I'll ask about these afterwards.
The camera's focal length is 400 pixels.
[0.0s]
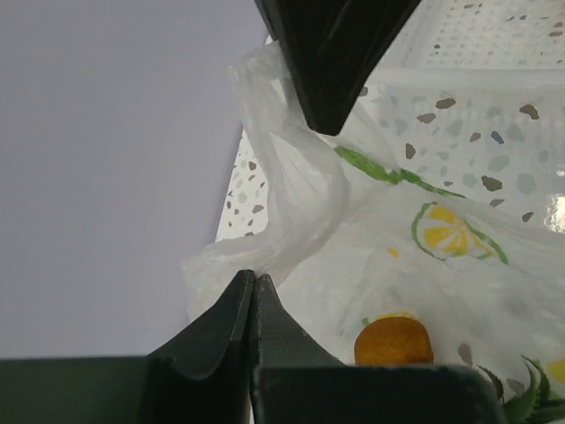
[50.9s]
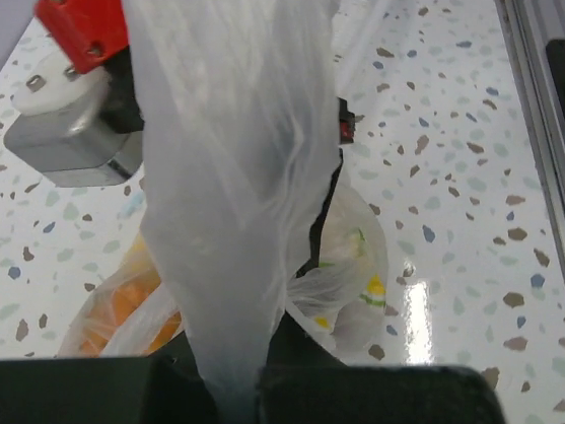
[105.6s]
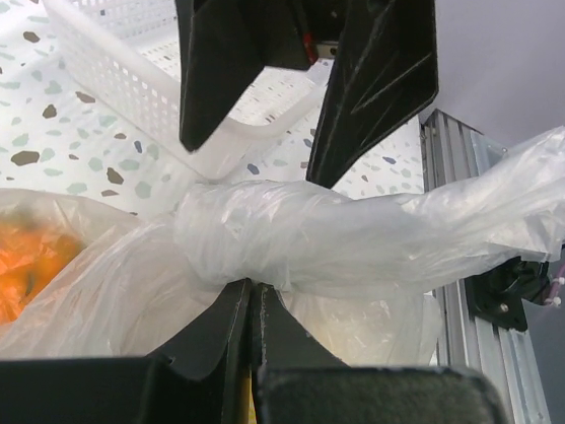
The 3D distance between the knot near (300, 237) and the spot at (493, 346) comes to 38.4 centimetres.
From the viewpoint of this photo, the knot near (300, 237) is 10.8 centimetres away.
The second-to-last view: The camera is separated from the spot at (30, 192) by 45.4 centimetres.
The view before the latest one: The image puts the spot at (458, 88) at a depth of 50.2 centimetres.
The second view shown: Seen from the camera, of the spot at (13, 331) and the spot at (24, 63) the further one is the spot at (24, 63).
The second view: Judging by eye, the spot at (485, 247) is 39.8 centimetres from the camera.
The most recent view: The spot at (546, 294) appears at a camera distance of 47.7 centimetres.
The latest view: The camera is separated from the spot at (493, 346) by 40.2 centimetres.
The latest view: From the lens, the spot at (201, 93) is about 22.4 centimetres away.
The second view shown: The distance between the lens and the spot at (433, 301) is 37.4 centimetres.
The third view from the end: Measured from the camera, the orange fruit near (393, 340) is 33.9 centimetres away.
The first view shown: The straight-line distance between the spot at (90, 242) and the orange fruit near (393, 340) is 35.5 centimetres.
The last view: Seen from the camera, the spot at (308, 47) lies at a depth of 22.6 centimetres.
